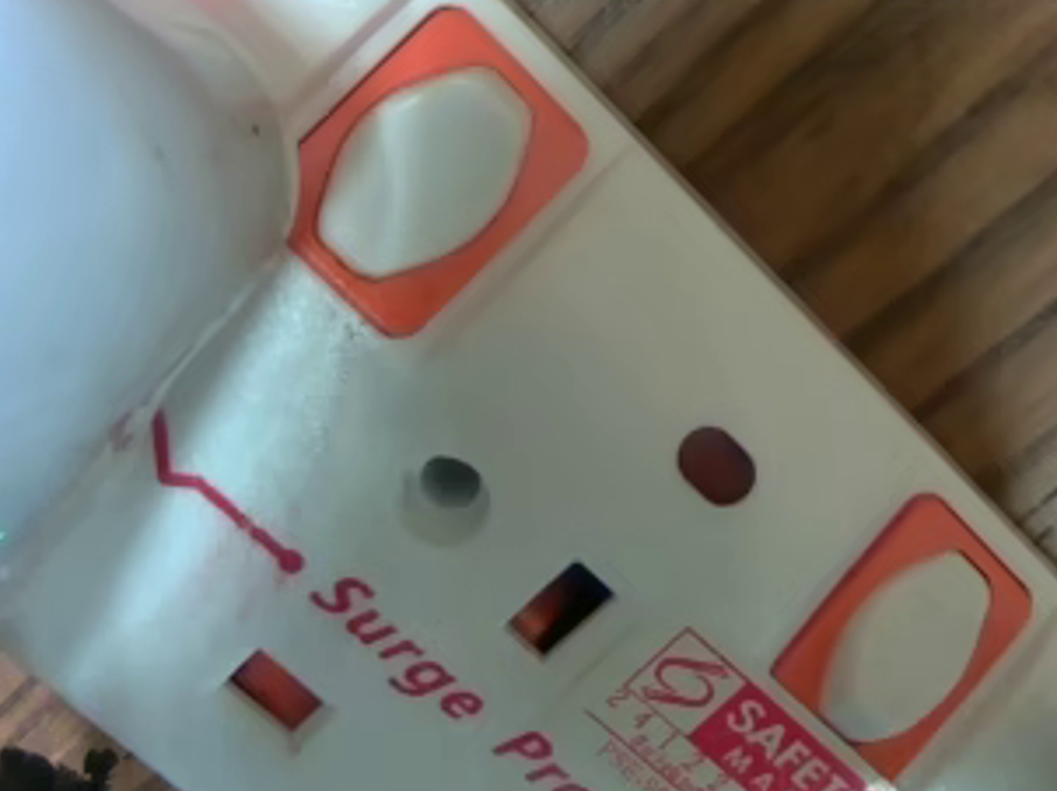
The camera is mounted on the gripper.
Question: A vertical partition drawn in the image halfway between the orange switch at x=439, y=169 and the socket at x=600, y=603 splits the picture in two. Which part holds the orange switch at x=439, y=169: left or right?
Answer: left

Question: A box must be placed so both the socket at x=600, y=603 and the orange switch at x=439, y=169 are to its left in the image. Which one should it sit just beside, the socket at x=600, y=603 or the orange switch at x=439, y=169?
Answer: the socket

